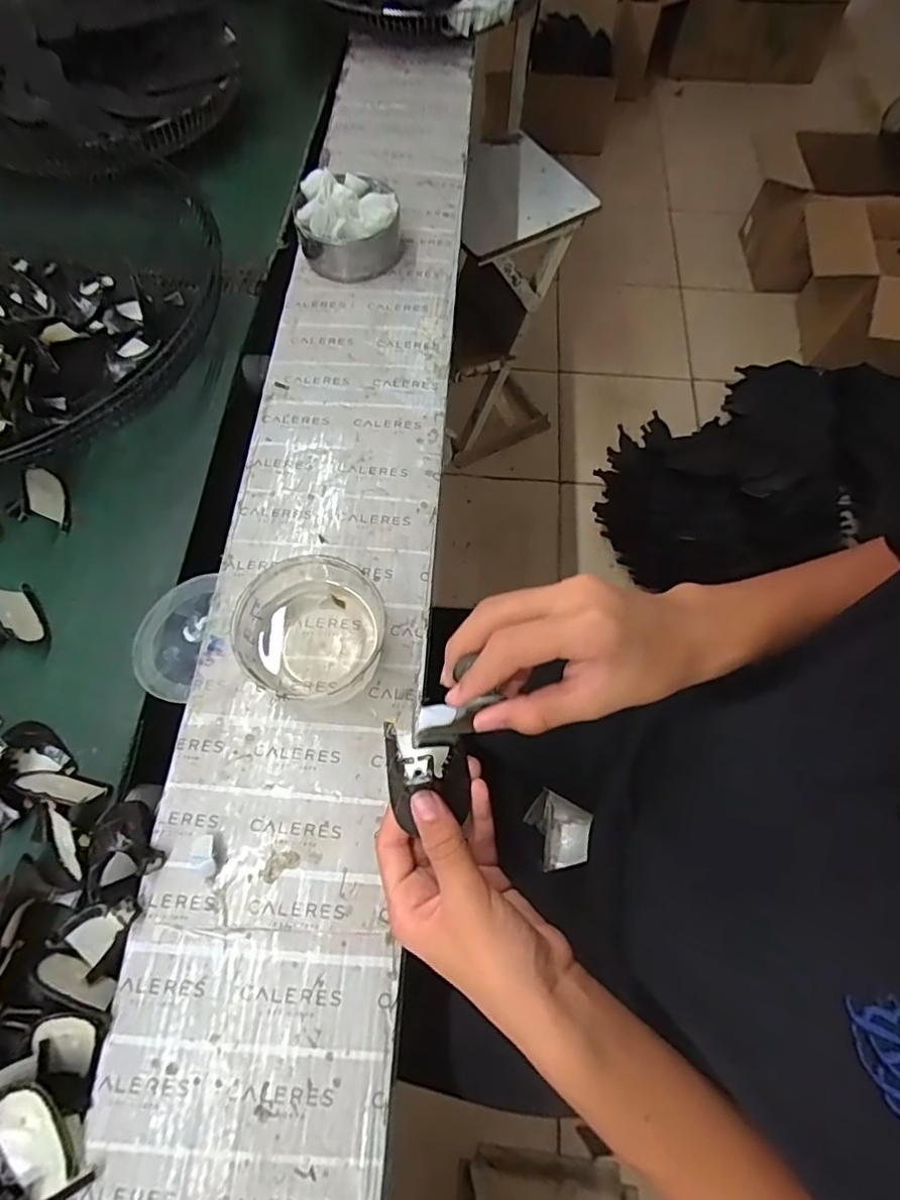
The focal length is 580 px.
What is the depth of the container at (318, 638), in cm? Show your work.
Opposite edges: (230, 629), (385, 629)
Actual size ≈ 12.8 cm
Size in the image = 385 − 230 = 155 px
Depth = focal length × actual size / size in the image = 580 × 12.8 / 155 = 47.9 cm
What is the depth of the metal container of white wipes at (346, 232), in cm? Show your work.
Opposite edges: (346, 173), (346, 283)
Actual size ≈ 12.9 cm
Size in the image = 283 − 173 = 110 px
Depth = focal length × actual size / size in the image = 580 × 12.9 / 110 = 68.0 cm
